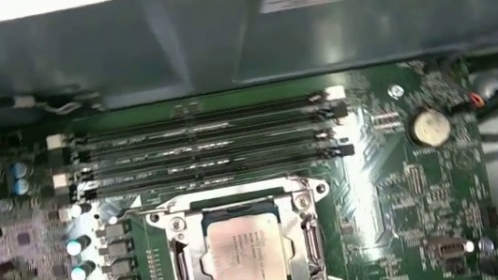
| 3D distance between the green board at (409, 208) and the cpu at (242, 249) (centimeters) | 9.9 |
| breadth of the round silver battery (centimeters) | 2.2 |
